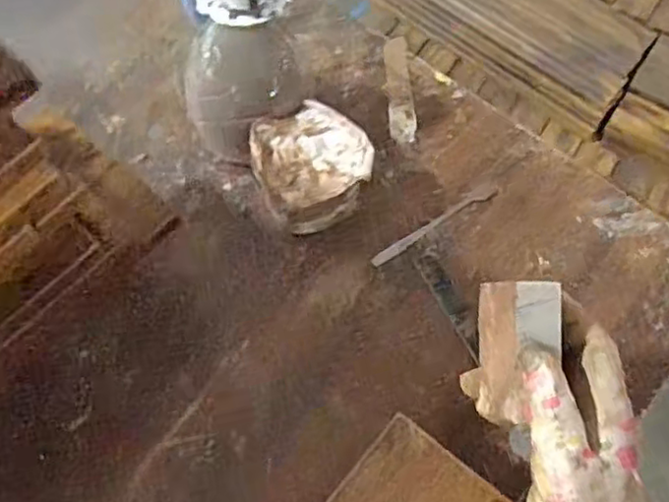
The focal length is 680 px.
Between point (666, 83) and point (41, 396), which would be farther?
point (666, 83)

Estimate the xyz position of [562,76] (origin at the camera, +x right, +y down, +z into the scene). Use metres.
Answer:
(0.416, -0.319, 1.221)

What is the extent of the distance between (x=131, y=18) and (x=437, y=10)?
852 mm

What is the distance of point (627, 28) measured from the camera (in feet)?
4.084

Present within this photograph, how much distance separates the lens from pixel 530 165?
528 mm

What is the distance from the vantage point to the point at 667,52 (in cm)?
121.5

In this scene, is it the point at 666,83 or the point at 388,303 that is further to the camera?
the point at 666,83

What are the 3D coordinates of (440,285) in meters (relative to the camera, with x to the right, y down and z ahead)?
(0.075, 0.025, 0.481)

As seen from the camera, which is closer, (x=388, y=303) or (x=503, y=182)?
(x=388, y=303)

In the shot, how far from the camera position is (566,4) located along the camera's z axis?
4.142ft

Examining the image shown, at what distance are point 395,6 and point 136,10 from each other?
33.71 inches

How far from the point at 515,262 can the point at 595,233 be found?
0.223ft

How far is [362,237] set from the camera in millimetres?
492

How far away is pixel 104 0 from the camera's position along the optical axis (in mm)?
595

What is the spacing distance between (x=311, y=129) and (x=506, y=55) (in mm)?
903

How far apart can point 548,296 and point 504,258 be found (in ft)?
0.560

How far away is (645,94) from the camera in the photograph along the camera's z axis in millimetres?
1201

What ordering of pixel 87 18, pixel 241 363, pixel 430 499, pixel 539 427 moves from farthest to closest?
pixel 87 18, pixel 241 363, pixel 430 499, pixel 539 427

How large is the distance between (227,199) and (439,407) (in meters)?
0.214

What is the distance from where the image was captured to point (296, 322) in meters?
0.462

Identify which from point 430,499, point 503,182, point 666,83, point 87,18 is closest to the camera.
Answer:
point 430,499

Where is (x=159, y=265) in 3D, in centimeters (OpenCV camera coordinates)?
(-12.3, 1.0, 48.4)

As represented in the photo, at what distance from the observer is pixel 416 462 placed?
1.186 feet
